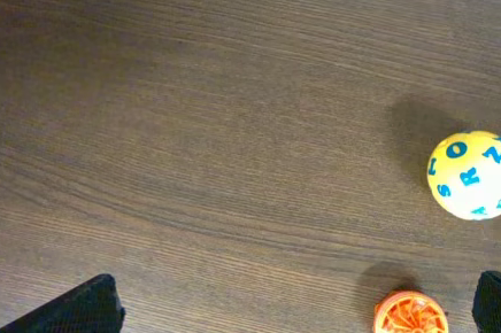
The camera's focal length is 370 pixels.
Annotating this image, I draw a line starting at the gripper and ending at the orange ridged disc. Does it head left or right?
right
In top-left-origin pixel coordinates, would checking whether the y of the orange ridged disc is below the y of the ball numerically return true?
no
Suppose the lens faces south horizontally: is the ball more to the east or west of the image centre?
west
